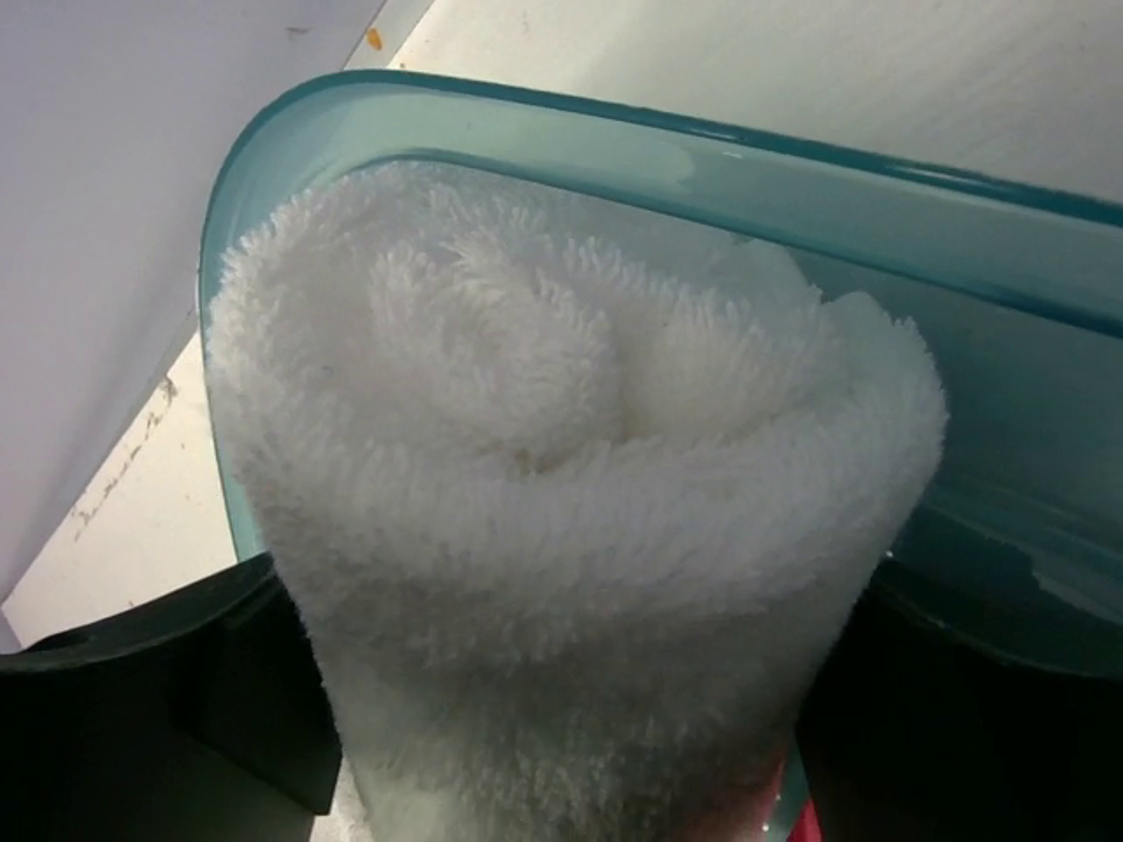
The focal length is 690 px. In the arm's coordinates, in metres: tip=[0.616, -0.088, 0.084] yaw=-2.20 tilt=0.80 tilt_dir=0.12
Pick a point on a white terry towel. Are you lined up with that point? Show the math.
White terry towel: pixel (579, 472)
Where the gripper would land if it went straight down: (697, 436)
Gap right in the picture ≈ 0.044 m, after correcting for the viewing angle (in raw pixels, the point is left of the landing spot)
Gap up in the picture ≈ 0.040 m, after correcting for the viewing angle (in raw pixels, the point is below the landing spot)
Picture right, in the arm's axes = (cos(yaw), sin(yaw)) = (cos(-2.20), sin(-2.20)) = (-0.589, -0.808)
Picture up, in the arm's axes = (-sin(yaw), cos(yaw)) = (0.808, -0.589)
Move = gap right × picture right + gap up × picture up = 0.044 × (-0.589, -0.808) + 0.040 × (0.808, -0.589) = (0.006, -0.059) m
Target = tip + move = (0.616, -0.088) + (0.006, -0.059) = (0.622, -0.147) m
Length of the move = √(0.006² + (-0.059)²) = 0.059 m
Lined up (within 0.02 m)? 0.059 ≥ 0.02, so no
